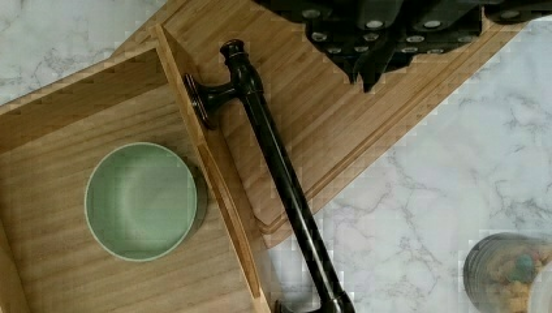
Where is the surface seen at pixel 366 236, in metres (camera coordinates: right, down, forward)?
(0.094, 0.094, 0.446)

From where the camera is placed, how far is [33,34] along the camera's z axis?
50.6 cm

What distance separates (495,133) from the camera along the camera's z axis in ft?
1.46

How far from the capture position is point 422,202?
0.44 metres

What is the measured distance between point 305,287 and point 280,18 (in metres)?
0.30

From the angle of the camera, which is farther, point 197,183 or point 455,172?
point 455,172

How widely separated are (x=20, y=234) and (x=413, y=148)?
0.44 m

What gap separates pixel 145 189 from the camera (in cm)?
43.2

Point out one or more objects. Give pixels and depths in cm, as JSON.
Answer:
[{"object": "black handle", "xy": [280, 170], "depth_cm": 37.0}]

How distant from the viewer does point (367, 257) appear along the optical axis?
17.48 inches

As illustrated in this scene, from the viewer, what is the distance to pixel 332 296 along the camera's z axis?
0.35 metres

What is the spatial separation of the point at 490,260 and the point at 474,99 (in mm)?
173

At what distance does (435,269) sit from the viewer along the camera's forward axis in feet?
1.43

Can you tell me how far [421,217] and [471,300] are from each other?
9.8 cm

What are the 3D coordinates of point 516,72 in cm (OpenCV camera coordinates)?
(26.1, -8.9, 44.9)

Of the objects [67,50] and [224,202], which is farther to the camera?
[67,50]

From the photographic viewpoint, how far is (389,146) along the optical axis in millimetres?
446
